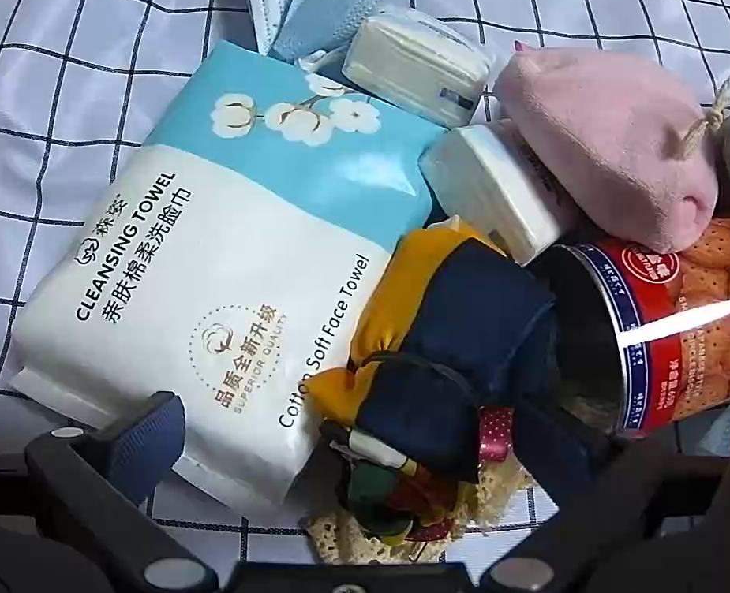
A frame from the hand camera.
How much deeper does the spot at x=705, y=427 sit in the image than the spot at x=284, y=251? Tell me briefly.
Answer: It's 0.037 m deeper.
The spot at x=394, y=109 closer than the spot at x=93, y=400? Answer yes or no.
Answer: no
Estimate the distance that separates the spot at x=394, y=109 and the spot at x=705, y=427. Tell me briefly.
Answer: Approximately 0.182 m.
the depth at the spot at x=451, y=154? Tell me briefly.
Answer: Estimated at 0.200 m.
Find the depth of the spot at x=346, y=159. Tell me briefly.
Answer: The camera is 0.194 m from the spot at x=346, y=159.
